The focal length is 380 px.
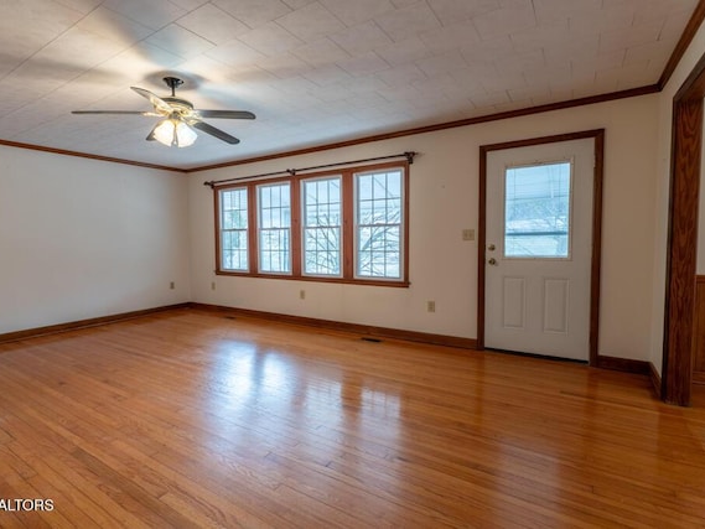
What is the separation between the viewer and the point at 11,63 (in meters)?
2.50

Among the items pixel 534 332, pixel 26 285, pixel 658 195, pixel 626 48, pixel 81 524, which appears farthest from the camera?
pixel 26 285

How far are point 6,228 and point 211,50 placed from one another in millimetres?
3894

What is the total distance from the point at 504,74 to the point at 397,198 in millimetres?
1860

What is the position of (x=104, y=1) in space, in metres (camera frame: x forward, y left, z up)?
(1.89, 1.26, 1.33)

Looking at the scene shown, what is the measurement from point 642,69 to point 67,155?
622 centimetres

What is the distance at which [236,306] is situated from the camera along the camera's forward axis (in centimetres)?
607

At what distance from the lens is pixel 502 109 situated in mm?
3740

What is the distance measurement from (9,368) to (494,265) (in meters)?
4.80

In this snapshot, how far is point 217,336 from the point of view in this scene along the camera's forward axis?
466 centimetres

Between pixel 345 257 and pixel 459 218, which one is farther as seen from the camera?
pixel 345 257

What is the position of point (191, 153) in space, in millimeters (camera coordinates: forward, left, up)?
(5160, 2211, 1527)

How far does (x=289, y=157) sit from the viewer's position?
5321 millimetres

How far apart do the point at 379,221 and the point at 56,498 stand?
150 inches

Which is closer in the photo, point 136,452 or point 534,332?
point 136,452

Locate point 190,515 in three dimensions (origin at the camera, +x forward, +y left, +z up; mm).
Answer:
(1616, 698, -1079)

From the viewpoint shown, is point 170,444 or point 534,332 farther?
point 534,332

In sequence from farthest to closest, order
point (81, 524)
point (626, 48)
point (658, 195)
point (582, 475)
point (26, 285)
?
point (26, 285)
point (658, 195)
point (626, 48)
point (582, 475)
point (81, 524)

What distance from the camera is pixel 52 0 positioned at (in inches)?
73.5

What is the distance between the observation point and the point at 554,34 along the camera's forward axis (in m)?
2.39

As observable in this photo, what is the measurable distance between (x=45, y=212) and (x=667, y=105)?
656 cm

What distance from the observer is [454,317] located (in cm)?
426

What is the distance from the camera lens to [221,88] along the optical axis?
3024 millimetres
